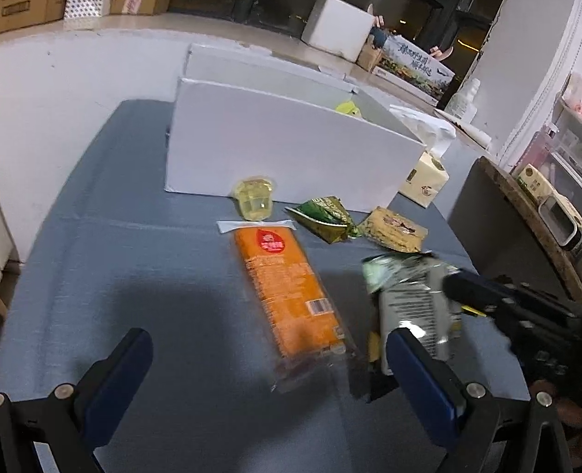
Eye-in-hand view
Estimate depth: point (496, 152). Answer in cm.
Its depth is about 66.0 cm.
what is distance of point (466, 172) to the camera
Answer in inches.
Around 27.0 in.
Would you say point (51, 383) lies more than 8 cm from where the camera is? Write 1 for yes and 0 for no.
1
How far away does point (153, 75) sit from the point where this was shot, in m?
0.380 m, roughly.
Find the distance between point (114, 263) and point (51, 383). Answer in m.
Straight line: 0.108 m.
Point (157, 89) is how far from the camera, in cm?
I'd estimate 40.2 cm.
